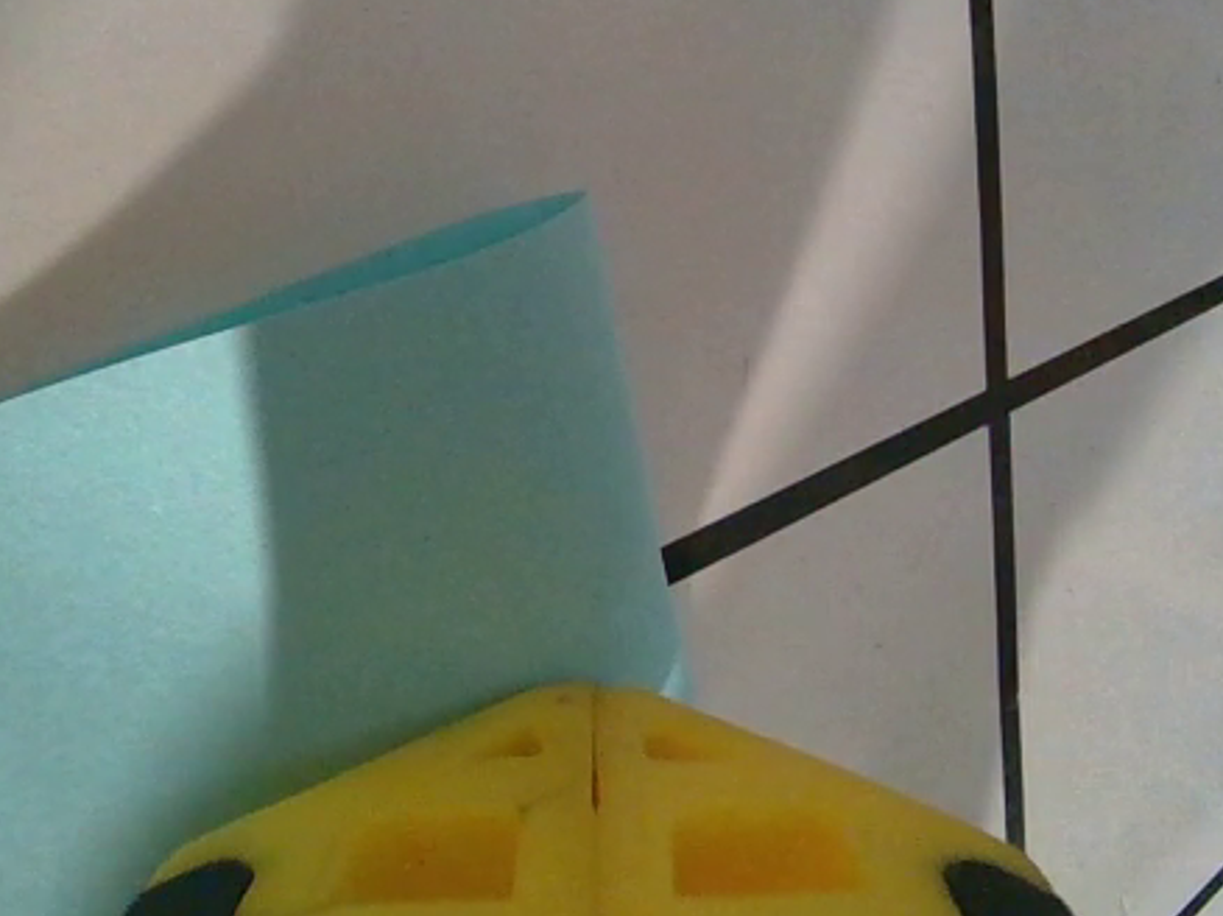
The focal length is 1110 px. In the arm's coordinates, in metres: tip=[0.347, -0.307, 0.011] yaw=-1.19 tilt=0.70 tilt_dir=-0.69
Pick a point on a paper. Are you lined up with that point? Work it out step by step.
Paper: pixel (46, 635)
Spot straight below the gripper: (572, 738)
Offset right in the image ≈ -0.040 m
Offset up in the image ≈ 0.020 m
Image right, in the arm's axes = (cos(yaw), sin(yaw)) = (cos(-1.19), sin(-1.19)) = (0.372, -0.928)
Image up, in the arm's axes = (-sin(yaw), cos(yaw)) = (0.928, 0.372)
Move = offset right * image right + offset up * image up = -0.040 * (0.372, -0.928) + 0.020 * (0.928, 0.372) = (0.004, 0.045) m
Goal = tip + move = (0.347, -0.307) + (0.004, 0.045) = (0.351, -0.262) m
Length of the move = sqrt(0.004^2 + 0.045^2) = 0.045 m
Lined up (within 0.02 m)? 0.045 >= 0.02, so no
